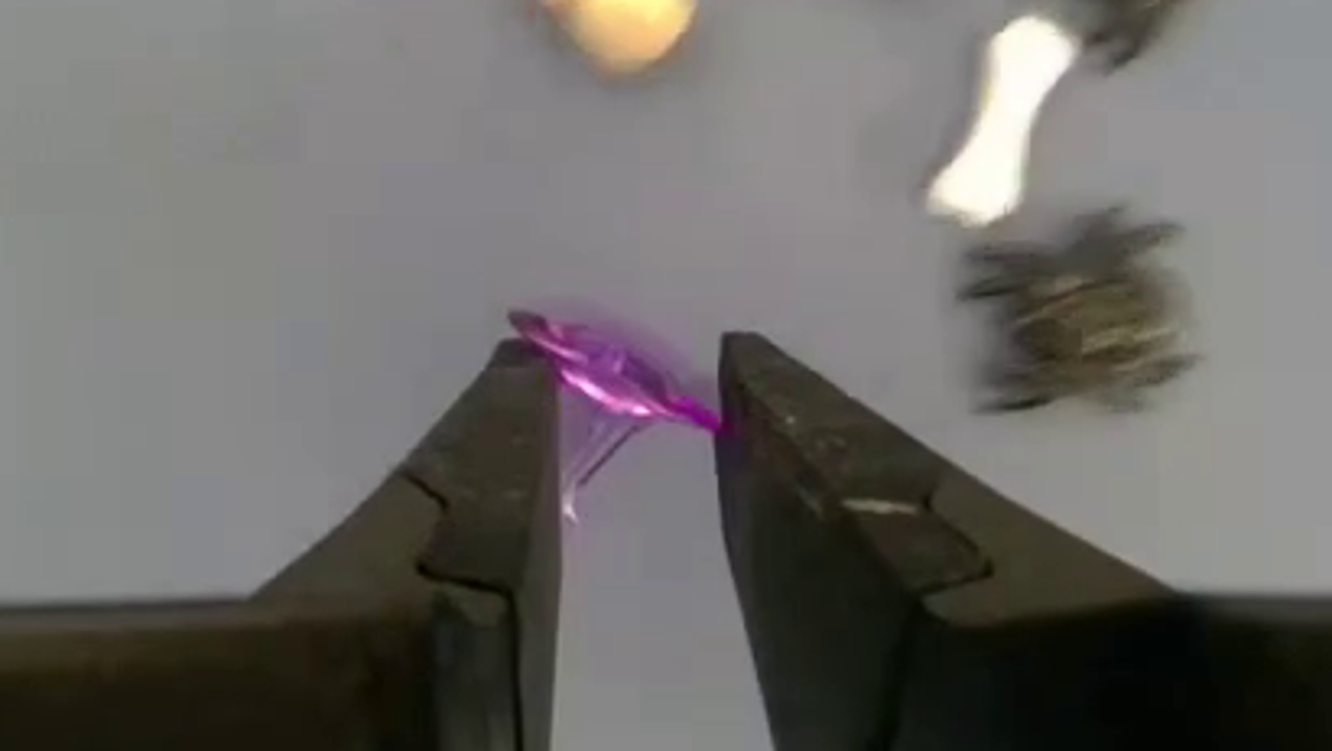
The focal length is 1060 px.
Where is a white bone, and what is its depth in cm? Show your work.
Position in the image: (1031, 53)
Opposite edges: (963, 223), (1046, 18)
Apparent size = √((1046 - 963)² + (223 - 18)²) = 221 px
Real size ≈ 2.8 cm
Depth = focal length · real size / apparent size = 1060 · 2.8 / 221 = 13.4 cm
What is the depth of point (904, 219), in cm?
13.7
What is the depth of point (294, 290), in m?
0.13
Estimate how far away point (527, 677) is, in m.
0.07
